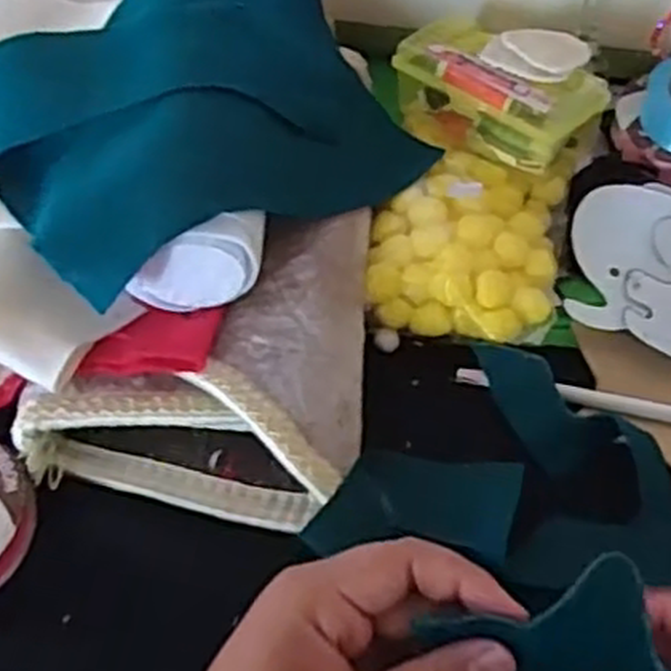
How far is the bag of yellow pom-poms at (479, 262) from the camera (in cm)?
55.9
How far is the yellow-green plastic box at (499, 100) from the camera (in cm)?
59.0
